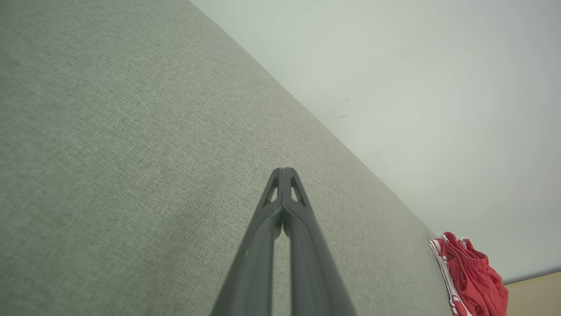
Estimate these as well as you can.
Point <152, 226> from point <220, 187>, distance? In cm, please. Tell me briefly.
5.5 cm
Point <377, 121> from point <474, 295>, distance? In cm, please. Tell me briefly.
41.9 cm
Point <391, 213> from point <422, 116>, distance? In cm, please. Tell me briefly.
32.9 cm
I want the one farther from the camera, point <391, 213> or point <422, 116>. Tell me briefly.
Point <422, 116> is the more distant one.
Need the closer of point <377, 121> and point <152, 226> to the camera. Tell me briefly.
I'd say point <152, 226>.
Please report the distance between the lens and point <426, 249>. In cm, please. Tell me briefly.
That's 41.0 cm.
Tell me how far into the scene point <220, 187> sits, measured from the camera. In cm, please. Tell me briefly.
Looks like 17.0 cm.
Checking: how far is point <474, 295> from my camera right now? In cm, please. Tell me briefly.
About 35.4 cm.
